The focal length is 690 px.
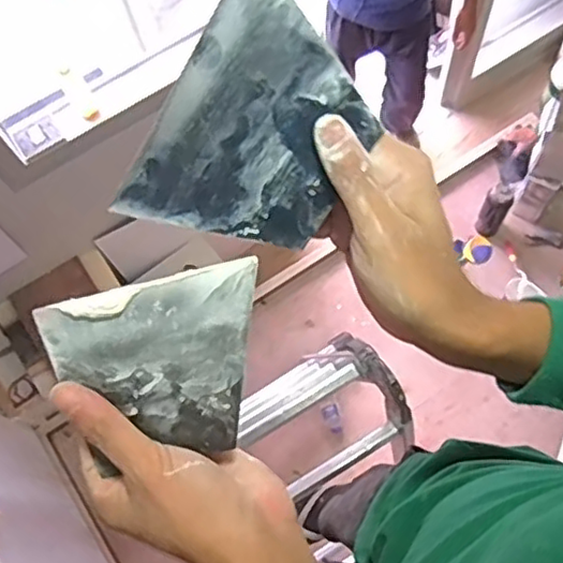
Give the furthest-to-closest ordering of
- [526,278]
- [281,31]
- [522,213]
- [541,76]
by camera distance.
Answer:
1. [541,76]
2. [522,213]
3. [526,278]
4. [281,31]

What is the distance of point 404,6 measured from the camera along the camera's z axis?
1976mm

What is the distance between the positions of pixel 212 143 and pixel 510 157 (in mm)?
1988

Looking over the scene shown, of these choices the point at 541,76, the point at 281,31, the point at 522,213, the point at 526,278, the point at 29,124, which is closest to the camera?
the point at 281,31

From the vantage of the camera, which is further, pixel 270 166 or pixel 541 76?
pixel 541 76

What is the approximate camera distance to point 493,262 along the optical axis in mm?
2188

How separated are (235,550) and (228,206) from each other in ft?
0.585

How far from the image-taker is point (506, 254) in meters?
2.155

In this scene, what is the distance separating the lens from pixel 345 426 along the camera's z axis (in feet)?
6.606

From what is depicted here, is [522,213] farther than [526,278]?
Yes

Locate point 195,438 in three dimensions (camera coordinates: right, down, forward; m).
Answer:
(-0.046, 0.085, 0.364)

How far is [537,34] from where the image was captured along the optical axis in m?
2.443

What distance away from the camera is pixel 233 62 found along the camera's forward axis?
0.344 metres

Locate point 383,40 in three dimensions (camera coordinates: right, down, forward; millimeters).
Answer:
(306, -710, 2108)

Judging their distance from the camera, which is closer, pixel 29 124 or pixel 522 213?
pixel 29 124

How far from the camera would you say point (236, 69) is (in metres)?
0.346

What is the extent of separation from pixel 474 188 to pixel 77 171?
1.222 m

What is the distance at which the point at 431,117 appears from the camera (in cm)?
262.1

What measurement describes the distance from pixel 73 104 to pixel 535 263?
4.581ft

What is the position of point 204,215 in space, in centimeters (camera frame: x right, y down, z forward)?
(-4.1, -3.5, 37.6)

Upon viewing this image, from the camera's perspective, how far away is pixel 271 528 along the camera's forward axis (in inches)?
13.62

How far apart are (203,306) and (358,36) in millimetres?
1942

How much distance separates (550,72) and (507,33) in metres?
0.215
